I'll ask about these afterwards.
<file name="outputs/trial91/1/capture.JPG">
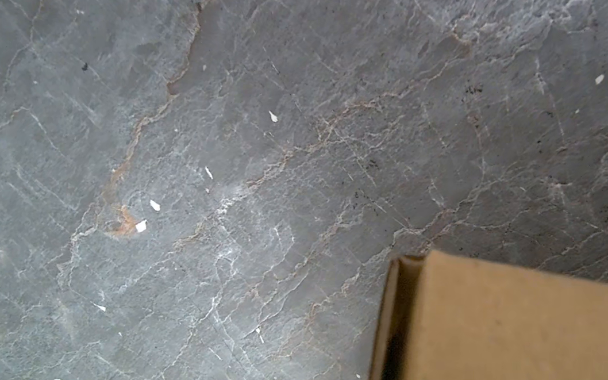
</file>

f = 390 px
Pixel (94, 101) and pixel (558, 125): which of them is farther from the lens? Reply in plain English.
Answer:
My answer is pixel (94, 101).
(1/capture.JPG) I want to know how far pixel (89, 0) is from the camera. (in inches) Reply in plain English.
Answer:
Close to 6.6in.
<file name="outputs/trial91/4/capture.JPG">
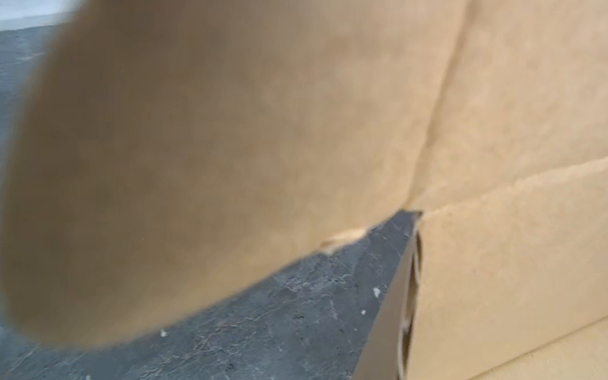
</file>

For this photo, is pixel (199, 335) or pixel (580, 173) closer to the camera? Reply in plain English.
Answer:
I'd say pixel (580, 173).
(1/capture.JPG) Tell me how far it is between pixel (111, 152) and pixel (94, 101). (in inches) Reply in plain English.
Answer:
Approximately 0.8in.
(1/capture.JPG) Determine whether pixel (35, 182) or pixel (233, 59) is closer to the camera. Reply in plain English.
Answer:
Pixel (233, 59) is in front.
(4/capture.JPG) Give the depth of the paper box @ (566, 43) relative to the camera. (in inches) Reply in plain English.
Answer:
Roughly 1.7in.
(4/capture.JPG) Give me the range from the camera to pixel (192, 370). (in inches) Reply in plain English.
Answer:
Depth: 9.3in.
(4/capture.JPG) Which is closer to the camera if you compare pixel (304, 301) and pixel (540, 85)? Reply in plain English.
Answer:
Pixel (540, 85) is closer.
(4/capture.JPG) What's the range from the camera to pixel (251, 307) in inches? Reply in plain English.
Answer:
Around 10.1in.
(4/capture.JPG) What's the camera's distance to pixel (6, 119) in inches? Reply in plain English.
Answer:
Roughly 12.0in from the viewpoint.
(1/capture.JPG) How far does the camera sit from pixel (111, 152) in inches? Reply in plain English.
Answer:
It's roughly 7.5in from the lens.
